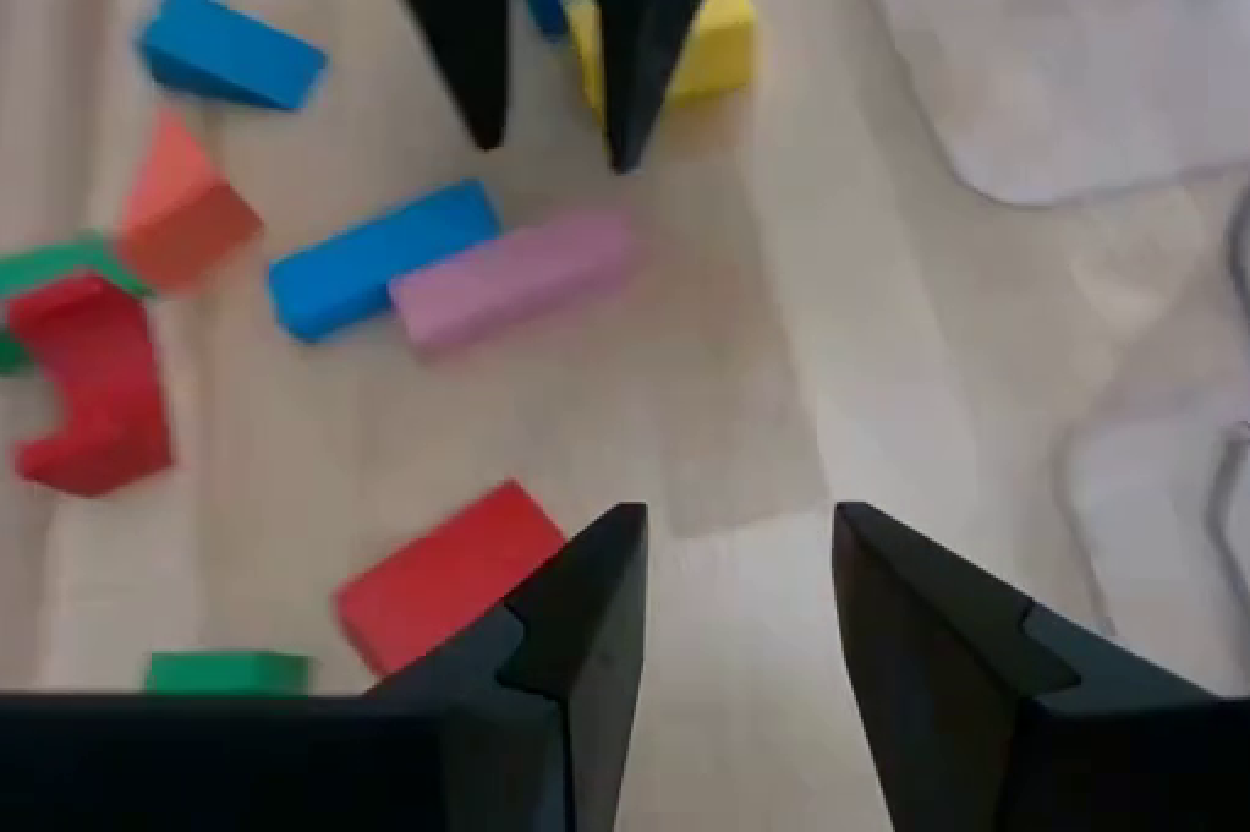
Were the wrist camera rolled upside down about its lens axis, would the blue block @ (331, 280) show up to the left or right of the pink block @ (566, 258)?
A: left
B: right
B

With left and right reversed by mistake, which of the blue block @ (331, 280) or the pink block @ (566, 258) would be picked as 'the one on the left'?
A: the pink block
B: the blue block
A

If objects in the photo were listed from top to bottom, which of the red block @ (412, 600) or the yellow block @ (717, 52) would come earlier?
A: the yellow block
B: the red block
A

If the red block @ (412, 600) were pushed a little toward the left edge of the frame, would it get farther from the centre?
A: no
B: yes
B

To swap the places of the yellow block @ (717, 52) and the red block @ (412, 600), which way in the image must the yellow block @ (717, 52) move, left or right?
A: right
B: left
B

